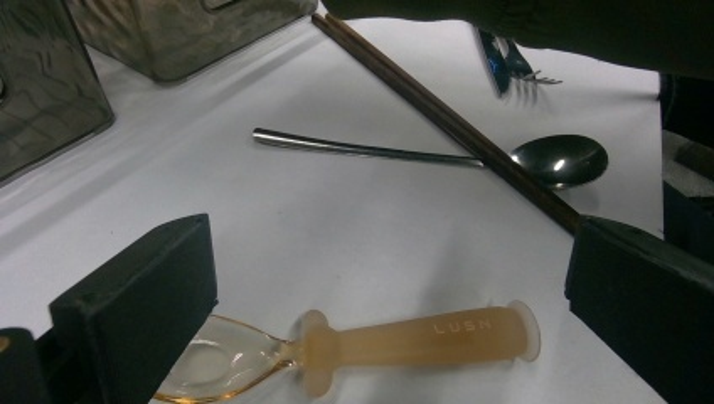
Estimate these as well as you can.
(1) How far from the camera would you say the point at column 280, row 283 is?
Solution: About 5.5 inches from the camera.
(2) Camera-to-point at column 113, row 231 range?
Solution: I'd estimate 5.7 inches.
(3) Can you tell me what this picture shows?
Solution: Two dark gripper jaws reach over a white surface holding a clear spoon with a peach-colored handle, a metal spoon, a pair of brown chopsticks, a fork and some smoky see-through containers.
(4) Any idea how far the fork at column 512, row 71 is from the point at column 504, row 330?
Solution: 8.4 inches
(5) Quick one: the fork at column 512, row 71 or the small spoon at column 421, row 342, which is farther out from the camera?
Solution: My answer is the fork.
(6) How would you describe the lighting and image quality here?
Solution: Rather dim and slightly grainy
